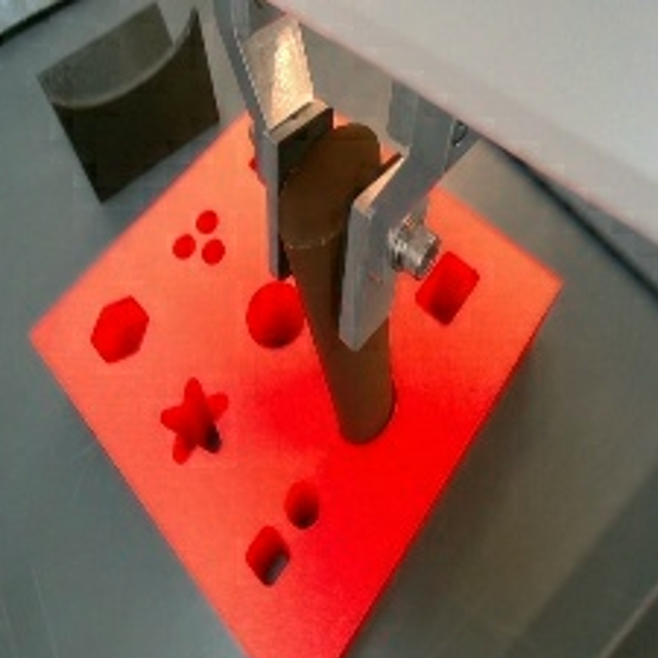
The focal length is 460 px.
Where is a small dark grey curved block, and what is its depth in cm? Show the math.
Location: (133, 95)
Opposite edges: (72, 136), (206, 53)
Size in pixels = √((206 − 72)² + (136 − 53)²) = 158 px
Physical size ≈ 11.6 cm
Depth = focal length × physical size / size in pixels = 460 × 11.6 / 158 = 33.8 cm
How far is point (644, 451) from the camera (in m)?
0.274
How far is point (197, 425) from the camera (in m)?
0.272
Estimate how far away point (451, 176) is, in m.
0.361
